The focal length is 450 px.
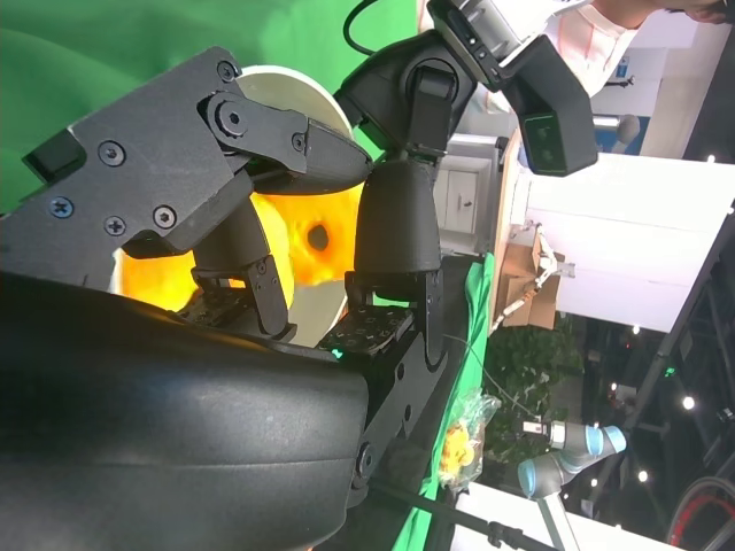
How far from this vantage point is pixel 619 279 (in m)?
2.25

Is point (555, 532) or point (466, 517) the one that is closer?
point (466, 517)

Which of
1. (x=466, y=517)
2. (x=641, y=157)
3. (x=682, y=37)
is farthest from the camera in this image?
(x=682, y=37)

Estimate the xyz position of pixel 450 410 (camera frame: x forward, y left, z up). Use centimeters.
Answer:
(105.6, -18.1, -32.2)

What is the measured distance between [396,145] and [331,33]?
220 millimetres

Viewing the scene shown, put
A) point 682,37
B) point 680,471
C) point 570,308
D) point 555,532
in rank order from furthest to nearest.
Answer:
point 680,471 → point 682,37 → point 570,308 → point 555,532

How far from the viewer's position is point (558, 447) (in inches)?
46.42

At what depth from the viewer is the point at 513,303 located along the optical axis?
2148 mm

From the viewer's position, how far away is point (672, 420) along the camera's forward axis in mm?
4222

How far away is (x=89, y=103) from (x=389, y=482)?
837mm

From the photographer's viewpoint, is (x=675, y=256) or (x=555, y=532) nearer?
(x=555, y=532)

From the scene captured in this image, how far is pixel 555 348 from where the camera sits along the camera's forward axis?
3.69 metres

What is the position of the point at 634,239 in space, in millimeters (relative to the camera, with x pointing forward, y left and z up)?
(2127, -1250, 170)

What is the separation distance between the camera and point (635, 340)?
14.092ft

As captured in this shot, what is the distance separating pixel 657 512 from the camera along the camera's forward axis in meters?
4.13

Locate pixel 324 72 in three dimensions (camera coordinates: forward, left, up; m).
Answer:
(0.476, 0.054, 0.216)

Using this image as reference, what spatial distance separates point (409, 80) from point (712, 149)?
4.56 metres

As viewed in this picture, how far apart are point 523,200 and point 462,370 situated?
1.31 m

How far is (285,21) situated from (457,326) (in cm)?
91.1

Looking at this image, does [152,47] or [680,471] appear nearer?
[152,47]

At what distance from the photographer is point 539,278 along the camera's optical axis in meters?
2.12

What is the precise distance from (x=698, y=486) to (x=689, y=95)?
127.23 inches

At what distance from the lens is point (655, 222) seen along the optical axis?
2.06m
